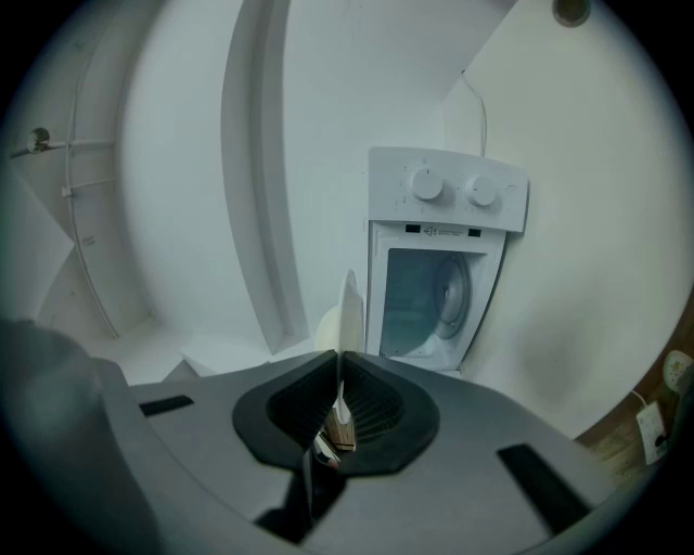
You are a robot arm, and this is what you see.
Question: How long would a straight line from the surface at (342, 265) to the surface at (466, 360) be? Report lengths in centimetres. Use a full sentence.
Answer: The Euclidean distance from the surface at (342, 265) to the surface at (466, 360) measures 51cm.

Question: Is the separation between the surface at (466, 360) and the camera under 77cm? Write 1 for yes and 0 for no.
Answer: 1

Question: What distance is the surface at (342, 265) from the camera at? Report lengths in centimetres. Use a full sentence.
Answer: The distance from the camera to the surface at (342, 265) is 64cm.

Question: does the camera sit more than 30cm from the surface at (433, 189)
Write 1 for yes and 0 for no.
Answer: 0

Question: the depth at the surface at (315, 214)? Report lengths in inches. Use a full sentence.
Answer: The distance between the lens and the surface at (315, 214) is 23in.

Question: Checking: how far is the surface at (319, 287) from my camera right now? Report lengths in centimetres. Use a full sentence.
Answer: From where the picture was taken, the surface at (319, 287) is about 71cm away.

